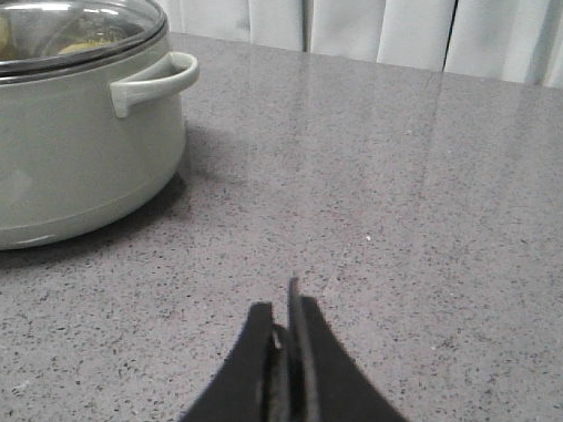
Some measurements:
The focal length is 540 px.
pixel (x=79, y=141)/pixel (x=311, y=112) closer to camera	pixel (x=79, y=141)
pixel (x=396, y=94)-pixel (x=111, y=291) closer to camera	pixel (x=111, y=291)
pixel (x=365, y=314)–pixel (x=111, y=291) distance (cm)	16.8
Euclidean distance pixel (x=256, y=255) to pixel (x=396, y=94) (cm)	35.5
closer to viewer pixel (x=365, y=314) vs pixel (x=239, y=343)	pixel (x=239, y=343)
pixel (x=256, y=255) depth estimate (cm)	40.0
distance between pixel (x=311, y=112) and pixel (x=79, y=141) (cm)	31.8
